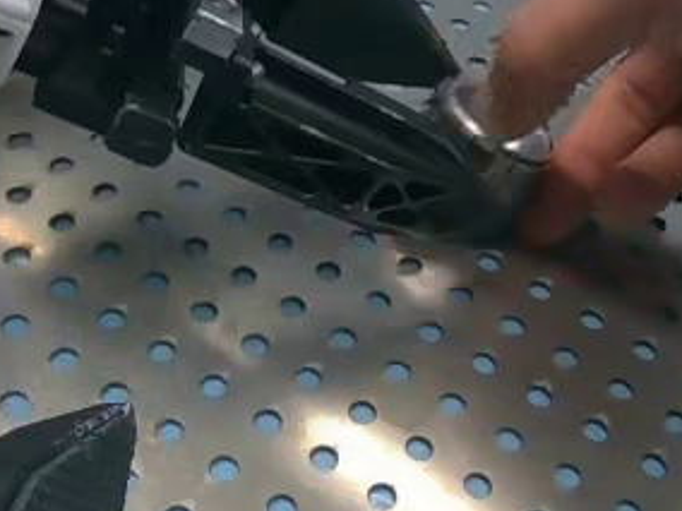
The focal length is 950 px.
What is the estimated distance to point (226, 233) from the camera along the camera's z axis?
24.5 cm

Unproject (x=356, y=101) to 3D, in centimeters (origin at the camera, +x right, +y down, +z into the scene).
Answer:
(0.3, -3.2, 20.3)

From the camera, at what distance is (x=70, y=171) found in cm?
25.2

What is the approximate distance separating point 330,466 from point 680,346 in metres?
0.103

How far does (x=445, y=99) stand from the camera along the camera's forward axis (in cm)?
23.7

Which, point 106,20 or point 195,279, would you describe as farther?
point 195,279

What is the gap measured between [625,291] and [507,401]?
5.5 centimetres

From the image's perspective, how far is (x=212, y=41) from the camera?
0.171 m

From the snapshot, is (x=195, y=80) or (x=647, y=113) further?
(x=647, y=113)

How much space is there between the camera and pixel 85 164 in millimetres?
254

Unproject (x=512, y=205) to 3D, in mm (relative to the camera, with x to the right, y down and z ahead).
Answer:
(45, -13, 251)

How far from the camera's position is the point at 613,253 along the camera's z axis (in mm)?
268

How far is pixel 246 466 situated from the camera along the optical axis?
0.665ft

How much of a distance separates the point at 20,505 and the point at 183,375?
0.143 m

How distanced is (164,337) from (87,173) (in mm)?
57

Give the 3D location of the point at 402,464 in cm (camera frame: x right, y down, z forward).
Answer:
(1.4, 4.7, 21.0)

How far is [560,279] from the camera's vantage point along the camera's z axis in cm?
25.6

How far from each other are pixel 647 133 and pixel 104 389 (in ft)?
0.478

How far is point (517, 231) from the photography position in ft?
0.858

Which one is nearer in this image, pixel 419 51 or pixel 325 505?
pixel 325 505
